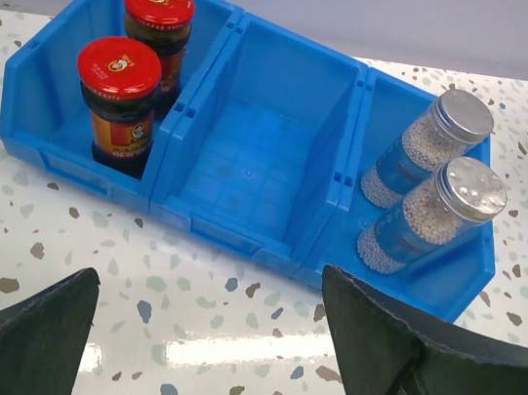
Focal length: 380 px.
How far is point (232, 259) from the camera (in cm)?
39.8
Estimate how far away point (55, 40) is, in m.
0.348
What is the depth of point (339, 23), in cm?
59.2
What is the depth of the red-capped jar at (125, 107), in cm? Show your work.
Real size: about 5.4 cm
Endpoints: (89, 107), (154, 107)
Size in the image = 154 - 89 = 65 px
Distance from the camera = focal length * real size / size in the image = 380 * 5.4 / 65 = 31.6 cm
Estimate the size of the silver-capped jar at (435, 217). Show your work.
Real size: about 15.3 cm
Endpoints: (371, 268), (493, 172)
Size in the image = sqrt((493 - 371)^2 + (268 - 172)^2) = 155 px
